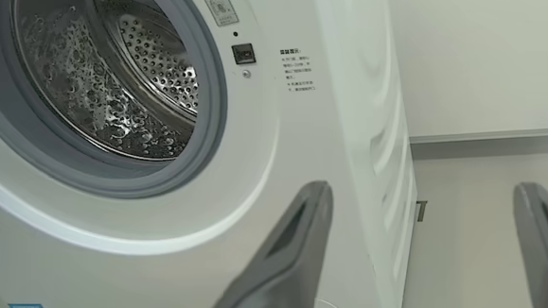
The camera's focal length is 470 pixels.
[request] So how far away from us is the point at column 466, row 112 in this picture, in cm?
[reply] roughly 107.1 cm
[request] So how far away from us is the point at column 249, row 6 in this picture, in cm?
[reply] roughly 51.0 cm
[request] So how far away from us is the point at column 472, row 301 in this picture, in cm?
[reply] roughly 71.2 cm
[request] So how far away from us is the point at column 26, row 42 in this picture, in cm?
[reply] roughly 68.1 cm
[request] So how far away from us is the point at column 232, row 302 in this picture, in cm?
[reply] roughly 8.1 cm
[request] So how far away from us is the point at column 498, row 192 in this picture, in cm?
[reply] roughly 98.7 cm
